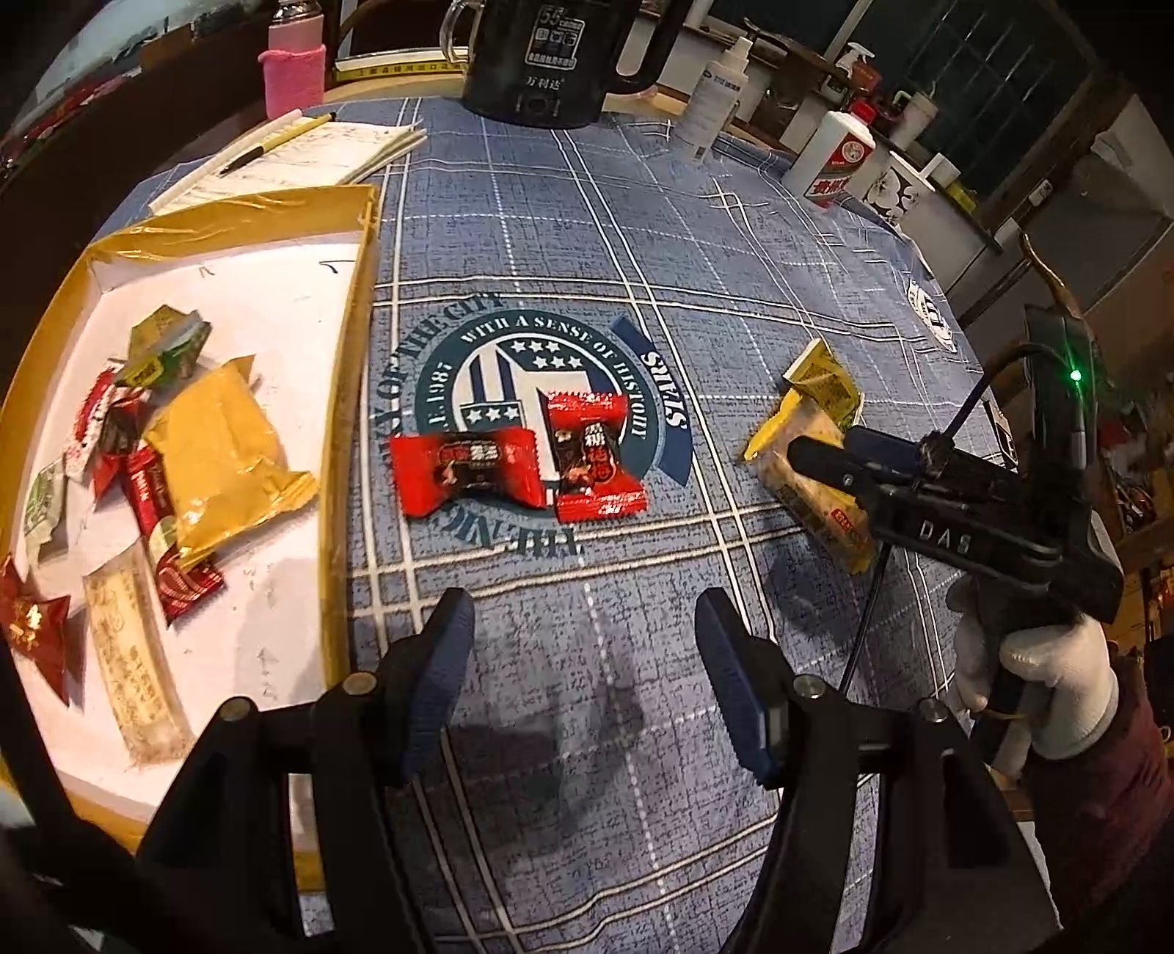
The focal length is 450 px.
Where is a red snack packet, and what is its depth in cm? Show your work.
Pixel: (434, 468)
Edges: (394, 477), (537, 466)
Span in the image = sqrt((537 - 394)^2 + (477 - 466)^2) = 143 px
Actual span ≈ 5.8 cm
Distance = focal length * actual span / span in the image = 450 * 5.8 / 143 = 18.3 cm
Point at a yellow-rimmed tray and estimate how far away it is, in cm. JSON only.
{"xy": [279, 269], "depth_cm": 19.3}
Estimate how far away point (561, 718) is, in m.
0.15
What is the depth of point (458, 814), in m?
0.13
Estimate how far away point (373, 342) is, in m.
0.20
